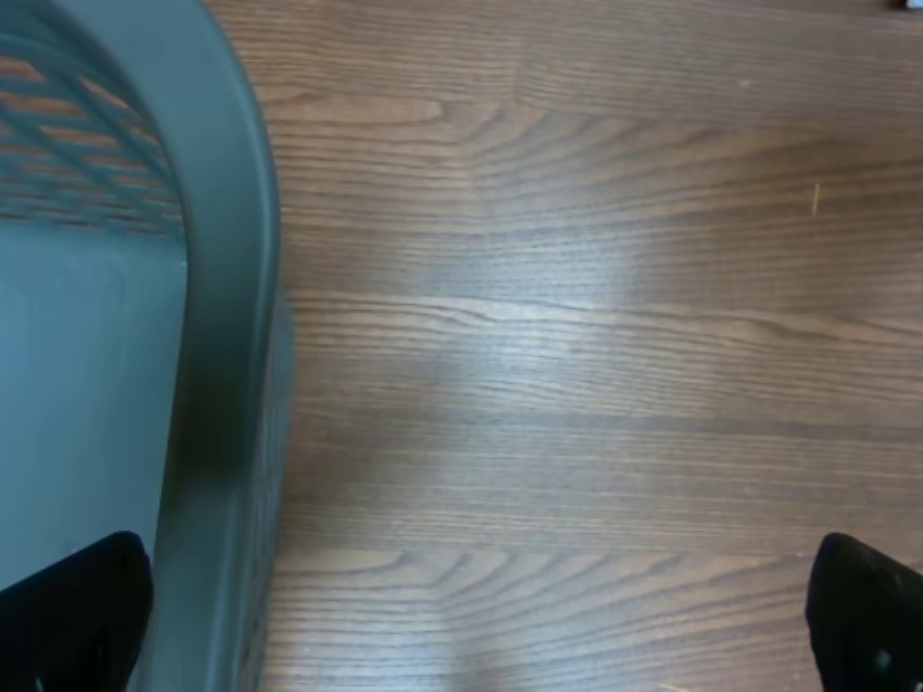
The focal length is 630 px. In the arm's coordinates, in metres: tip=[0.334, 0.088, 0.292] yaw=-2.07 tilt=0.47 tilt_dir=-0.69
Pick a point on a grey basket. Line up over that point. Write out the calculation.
Grey basket: at (72, 318)
Going straight down, the gripper lands at: (422, 401)
Error right in the image ≈ -0.204 m
Error up in the image ≈ 0.050 m
Image right, in the arm's axes = (cos(yaw), sin(yaw)) = (cos(-2.07), sin(-2.07)) = (-0.479, -0.878)
Image up, in the arm's axes = (-sin(yaw), cos(yaw)) = (0.878, -0.479)
Move = error right × image right + error up × image up = -0.204 × (-0.479, -0.878) + 0.050 × (0.878, -0.479) = (0.142, 0.155) m
New position = tip + move = (0.334, 0.088) + (0.142, 0.155) = (0.476, 0.243) m
Length of the move = √(0.142² + 0.155²) = 0.210 m
Lined up already (within 0.02 m)? 0.210 ≥ 0.02, so no
